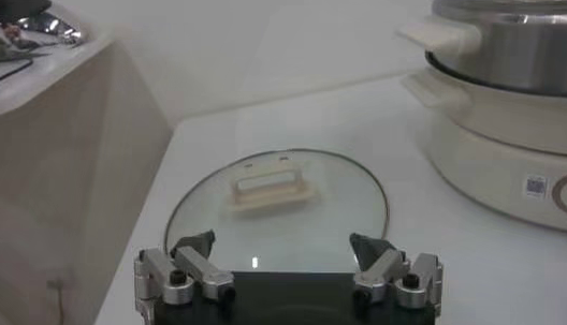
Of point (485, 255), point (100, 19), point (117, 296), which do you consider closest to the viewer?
point (485, 255)

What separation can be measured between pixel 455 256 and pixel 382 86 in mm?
423

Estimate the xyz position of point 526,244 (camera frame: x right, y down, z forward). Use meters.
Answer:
(0.238, 0.080, 0.353)

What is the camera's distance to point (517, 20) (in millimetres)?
275

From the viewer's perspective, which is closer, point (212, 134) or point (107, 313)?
point (107, 313)

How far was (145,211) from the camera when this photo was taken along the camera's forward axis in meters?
0.512

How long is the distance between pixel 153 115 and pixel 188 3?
24.9cm

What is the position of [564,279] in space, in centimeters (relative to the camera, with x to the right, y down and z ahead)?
(24.5, 10.2, 31.8)

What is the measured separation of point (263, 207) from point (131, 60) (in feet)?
1.463

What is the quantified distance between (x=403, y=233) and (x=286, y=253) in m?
0.131

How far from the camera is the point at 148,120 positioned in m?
0.764

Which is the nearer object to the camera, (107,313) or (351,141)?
(107,313)

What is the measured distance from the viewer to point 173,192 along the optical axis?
1.762ft

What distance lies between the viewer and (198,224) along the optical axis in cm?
46.5

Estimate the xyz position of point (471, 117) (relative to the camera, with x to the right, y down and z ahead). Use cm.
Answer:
(18.7, -4.5, 35.5)

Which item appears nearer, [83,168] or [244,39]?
[244,39]

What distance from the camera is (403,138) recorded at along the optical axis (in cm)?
54.2

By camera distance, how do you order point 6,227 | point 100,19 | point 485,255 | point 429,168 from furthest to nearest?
point 6,227 > point 100,19 > point 429,168 > point 485,255

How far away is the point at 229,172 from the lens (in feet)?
1.792

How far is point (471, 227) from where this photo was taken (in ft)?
1.255

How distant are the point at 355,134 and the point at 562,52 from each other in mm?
326

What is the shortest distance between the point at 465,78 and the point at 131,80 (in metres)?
0.623

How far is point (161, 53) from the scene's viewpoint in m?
0.688
